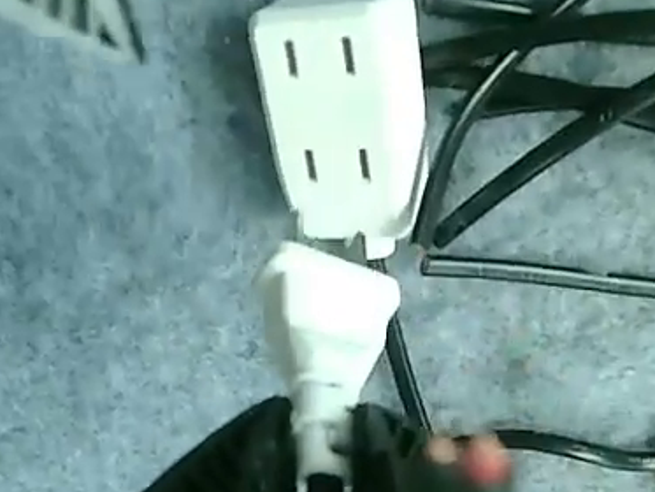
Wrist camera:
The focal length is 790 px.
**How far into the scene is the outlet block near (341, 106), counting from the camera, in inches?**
6.2

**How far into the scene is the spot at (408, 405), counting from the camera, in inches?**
8.0

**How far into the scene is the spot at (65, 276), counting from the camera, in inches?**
7.7

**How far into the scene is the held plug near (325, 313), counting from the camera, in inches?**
5.4

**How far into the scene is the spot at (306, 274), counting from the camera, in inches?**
5.4

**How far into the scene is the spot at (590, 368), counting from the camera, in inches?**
8.0

